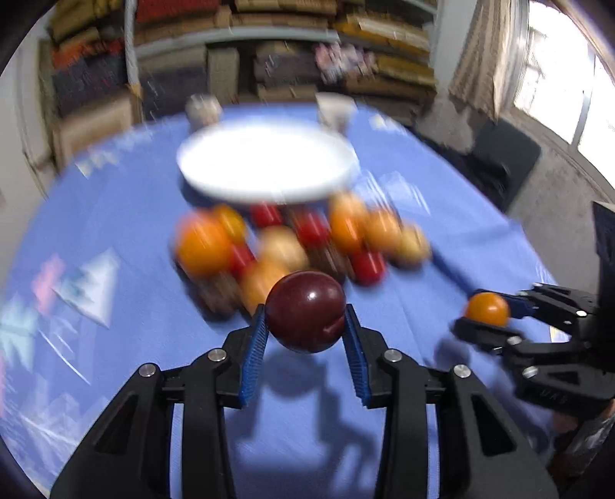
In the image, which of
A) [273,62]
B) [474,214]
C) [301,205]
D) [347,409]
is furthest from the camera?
[273,62]

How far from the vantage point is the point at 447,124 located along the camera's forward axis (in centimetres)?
125.8

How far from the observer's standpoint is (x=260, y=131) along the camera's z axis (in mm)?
383

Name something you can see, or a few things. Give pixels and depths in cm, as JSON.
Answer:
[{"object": "white plate", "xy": [265, 163], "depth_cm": 33.0}, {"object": "dark red plum", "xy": [305, 310], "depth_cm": 10.0}, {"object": "blue tablecloth", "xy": [116, 214], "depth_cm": 24.4}]

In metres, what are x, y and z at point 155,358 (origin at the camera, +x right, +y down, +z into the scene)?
(-0.117, 0.083, 0.146)

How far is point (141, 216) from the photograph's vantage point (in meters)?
0.24

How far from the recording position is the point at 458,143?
1230 mm

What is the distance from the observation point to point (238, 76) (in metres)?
1.04

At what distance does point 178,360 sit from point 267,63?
1.39 m

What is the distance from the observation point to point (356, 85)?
1.07 meters

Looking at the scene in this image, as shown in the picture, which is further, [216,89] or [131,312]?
[216,89]

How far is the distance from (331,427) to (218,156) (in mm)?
373

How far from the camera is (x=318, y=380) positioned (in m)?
0.15

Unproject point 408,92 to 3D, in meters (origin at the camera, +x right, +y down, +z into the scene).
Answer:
(0.675, -1.033, 1.154)

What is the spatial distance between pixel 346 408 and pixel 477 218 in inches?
13.66

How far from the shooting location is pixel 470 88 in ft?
2.86

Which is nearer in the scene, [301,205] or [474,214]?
[301,205]

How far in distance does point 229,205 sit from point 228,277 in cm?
10.5
